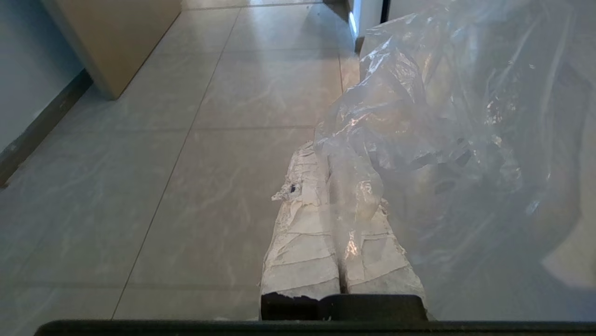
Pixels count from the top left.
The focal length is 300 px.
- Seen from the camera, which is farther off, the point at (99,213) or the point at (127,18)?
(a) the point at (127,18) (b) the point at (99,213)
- a
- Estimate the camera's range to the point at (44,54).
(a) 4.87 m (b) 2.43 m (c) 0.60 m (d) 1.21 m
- d
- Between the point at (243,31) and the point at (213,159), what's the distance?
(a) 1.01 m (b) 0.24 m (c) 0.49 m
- a
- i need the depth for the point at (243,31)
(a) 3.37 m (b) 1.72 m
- b
